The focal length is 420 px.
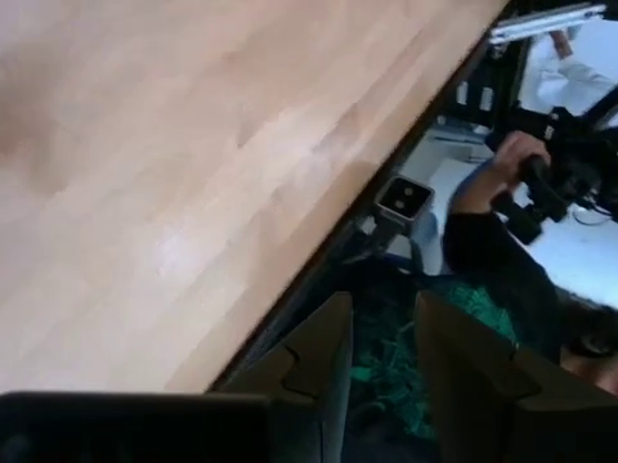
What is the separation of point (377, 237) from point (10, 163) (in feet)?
0.969

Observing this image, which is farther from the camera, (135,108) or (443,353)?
(135,108)

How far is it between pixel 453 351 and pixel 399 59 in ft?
1.087

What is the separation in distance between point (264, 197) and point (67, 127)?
131mm

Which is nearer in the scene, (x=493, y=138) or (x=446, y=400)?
(x=446, y=400)

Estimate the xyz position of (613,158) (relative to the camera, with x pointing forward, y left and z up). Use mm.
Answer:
(544, -416, 100)

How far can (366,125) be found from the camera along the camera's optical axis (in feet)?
1.140

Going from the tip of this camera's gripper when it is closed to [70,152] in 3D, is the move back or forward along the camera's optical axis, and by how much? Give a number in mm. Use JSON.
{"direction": "forward", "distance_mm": 49}

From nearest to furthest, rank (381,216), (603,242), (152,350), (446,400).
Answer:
(446,400)
(152,350)
(381,216)
(603,242)

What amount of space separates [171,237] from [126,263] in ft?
0.085

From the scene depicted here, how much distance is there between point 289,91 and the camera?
248mm

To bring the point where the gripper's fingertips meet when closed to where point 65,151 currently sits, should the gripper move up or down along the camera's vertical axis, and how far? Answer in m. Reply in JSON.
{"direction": "up", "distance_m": 0.049}

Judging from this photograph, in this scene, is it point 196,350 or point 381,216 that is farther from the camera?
point 381,216

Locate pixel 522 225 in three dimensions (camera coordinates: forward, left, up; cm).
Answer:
(58.5, -30.8, 0.8)

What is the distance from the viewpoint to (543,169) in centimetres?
57.0

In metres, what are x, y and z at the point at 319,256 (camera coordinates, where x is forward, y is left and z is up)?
(0.364, -0.010, -0.022)

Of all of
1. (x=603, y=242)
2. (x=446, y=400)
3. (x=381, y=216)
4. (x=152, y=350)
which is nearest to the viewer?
(x=446, y=400)

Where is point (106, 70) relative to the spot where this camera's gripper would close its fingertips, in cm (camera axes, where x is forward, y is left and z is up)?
(4.8, 9.0, 7.9)

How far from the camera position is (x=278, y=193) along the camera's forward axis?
281mm

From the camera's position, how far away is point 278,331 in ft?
1.166

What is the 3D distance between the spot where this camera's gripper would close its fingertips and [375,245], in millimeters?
285

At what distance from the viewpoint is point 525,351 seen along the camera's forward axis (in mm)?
69

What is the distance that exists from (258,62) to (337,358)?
0.602 feet

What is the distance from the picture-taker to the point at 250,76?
0.218m

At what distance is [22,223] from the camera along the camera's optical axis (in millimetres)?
154

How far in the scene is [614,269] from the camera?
1941mm

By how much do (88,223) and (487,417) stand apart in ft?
0.547
